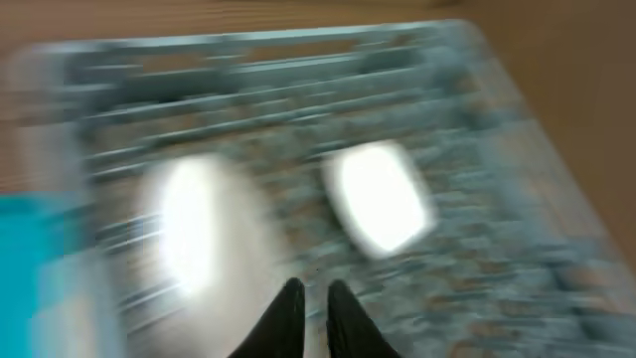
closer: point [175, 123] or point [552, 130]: point [175, 123]
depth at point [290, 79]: 38.8cm
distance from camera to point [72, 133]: 28.2cm
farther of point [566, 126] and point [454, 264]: point [566, 126]
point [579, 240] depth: 37.9cm
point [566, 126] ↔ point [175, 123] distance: 58.3cm
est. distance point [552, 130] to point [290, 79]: 45.5cm
